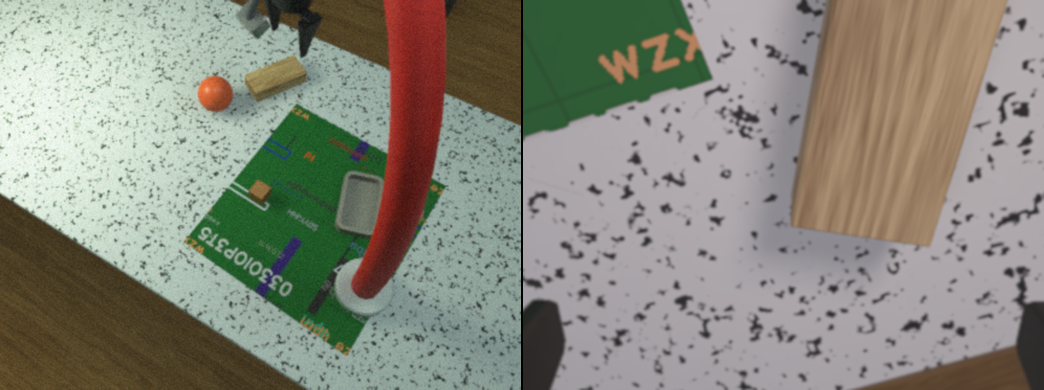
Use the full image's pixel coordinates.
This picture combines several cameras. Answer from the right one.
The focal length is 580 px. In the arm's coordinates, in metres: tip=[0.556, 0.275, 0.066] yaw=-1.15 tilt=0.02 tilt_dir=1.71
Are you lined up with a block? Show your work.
Block: at (899, 68)
Going straight down, the gripper lands at: (796, 71)
Offset right in the picture ≈ 0.033 m
Offset up in the picture ≈ 0.010 m
Picture right, in the arm's axes = (cos(yaw), sin(yaw)) = (cos(-1.15), sin(-1.15)) = (0.408, -0.913)
Picture up, in the arm's axes = (-sin(yaw), cos(yaw)) = (0.913, 0.408)
Move = offset right × picture right + offset up × picture up = 0.033 × (0.408, -0.913) + 0.010 × (0.913, 0.408) = (0.023, -0.026) m
Goal = tip + move = (0.556, 0.275) + (0.023, -0.026) = (0.579, 0.249) m
Length of the move = √(0.023² + (-0.026)²) = 0.035 m
Lined up (within 0.02 m)? 0.035 ≥ 0.02, so no
